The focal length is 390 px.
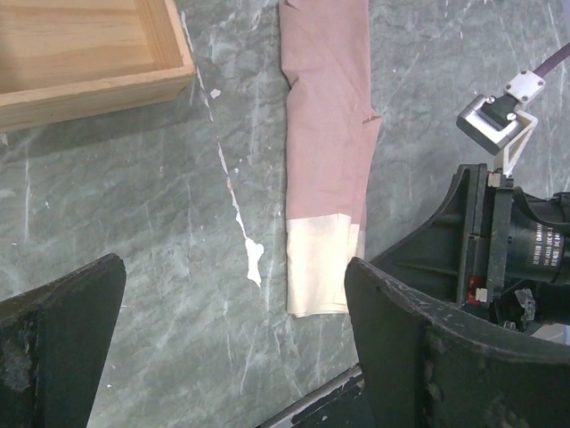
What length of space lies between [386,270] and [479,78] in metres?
0.306

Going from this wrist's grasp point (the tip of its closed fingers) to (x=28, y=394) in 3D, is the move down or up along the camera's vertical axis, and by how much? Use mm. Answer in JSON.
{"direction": "down", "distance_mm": 22}

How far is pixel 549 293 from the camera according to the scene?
1.577 feet

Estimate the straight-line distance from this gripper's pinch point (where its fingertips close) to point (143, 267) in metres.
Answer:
0.131

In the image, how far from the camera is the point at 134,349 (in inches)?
9.75

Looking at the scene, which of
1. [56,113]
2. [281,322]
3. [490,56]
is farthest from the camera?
[490,56]

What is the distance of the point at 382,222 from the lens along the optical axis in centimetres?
37.8

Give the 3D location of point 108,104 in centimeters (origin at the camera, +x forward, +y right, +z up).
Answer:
(23.0, -11.0, 6.8)

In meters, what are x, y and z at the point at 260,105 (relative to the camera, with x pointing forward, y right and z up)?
(0.310, -0.020, 0.087)

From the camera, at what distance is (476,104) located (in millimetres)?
300

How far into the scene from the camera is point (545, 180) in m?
0.549

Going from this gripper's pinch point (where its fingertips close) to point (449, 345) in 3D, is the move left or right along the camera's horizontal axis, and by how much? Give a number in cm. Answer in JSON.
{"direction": "right", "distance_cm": 5.1}

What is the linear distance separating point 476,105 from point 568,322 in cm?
31.9

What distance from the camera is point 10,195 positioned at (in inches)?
8.37

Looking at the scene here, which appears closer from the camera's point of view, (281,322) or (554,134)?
(281,322)

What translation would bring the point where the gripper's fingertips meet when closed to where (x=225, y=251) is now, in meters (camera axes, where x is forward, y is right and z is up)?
(0.140, -0.025, -0.010)

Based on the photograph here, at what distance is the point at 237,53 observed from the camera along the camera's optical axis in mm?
301

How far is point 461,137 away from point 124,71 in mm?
367

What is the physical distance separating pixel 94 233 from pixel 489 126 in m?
0.288

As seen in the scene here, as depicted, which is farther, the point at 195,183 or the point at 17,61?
the point at 195,183

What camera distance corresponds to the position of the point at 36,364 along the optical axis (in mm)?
82

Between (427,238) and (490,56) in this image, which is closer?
(427,238)

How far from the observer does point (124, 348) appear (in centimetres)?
24.4

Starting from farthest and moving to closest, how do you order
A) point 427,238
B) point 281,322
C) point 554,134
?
point 554,134 > point 281,322 > point 427,238

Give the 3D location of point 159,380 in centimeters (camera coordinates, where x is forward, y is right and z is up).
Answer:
(25.6, -8.6, -11.4)

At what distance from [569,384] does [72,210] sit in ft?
0.815

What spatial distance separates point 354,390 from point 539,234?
195 mm
